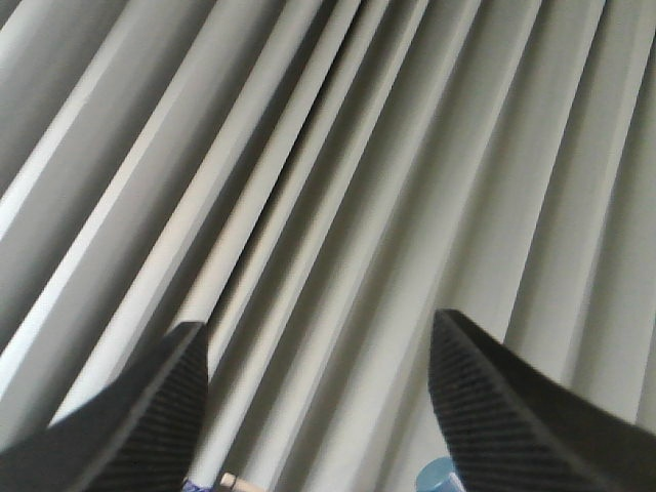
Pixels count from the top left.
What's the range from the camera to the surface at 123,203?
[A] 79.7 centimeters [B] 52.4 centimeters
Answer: A
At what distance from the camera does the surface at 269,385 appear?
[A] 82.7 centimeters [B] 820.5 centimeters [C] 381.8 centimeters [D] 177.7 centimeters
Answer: A
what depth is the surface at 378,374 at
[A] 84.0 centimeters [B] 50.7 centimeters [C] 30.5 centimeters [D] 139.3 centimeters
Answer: A
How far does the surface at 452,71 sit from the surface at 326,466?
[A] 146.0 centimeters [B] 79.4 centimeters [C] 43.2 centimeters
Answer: B
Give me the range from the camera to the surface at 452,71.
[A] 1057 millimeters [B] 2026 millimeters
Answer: A
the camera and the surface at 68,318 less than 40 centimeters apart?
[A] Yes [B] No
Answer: B
